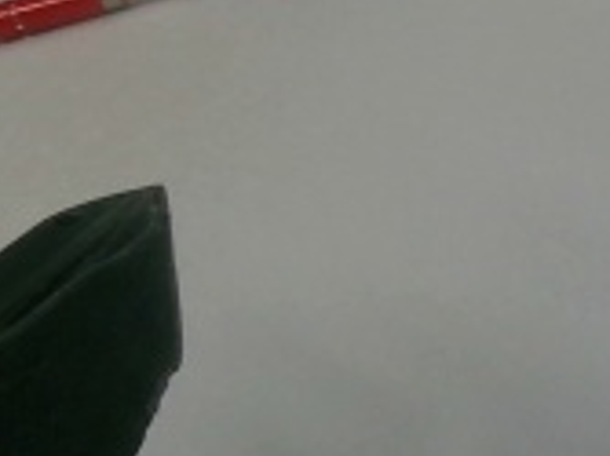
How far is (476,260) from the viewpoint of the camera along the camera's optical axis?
0.590 ft

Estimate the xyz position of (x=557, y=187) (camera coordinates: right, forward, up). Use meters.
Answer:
(0.062, 0.190, 0.010)

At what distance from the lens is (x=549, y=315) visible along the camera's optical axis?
0.545 feet

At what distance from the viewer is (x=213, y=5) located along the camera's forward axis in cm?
27.3

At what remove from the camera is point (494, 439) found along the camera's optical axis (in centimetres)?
15.1

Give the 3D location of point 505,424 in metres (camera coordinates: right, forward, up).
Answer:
(0.039, 0.152, -0.038)

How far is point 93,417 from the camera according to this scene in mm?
77

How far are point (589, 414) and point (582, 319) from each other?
0.022m

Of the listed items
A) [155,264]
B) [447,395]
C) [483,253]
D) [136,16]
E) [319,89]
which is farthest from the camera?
[136,16]

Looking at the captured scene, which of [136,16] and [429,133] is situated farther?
[136,16]

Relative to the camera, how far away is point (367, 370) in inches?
6.61

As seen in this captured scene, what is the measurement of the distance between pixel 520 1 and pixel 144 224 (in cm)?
19.6

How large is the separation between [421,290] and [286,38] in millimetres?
110

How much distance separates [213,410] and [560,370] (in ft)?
0.231

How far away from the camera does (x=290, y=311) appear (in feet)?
0.597

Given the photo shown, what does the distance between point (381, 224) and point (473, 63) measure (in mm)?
66

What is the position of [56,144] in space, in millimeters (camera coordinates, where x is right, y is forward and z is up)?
(-66, 237, 24)

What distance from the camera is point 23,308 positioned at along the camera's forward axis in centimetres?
7.0

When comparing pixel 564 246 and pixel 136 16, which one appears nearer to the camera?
pixel 564 246

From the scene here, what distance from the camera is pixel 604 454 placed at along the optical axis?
5.65 inches

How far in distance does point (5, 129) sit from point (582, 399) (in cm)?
17.8

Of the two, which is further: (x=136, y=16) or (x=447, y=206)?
(x=136, y=16)

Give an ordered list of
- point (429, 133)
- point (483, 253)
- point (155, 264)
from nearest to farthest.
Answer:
point (155, 264), point (483, 253), point (429, 133)
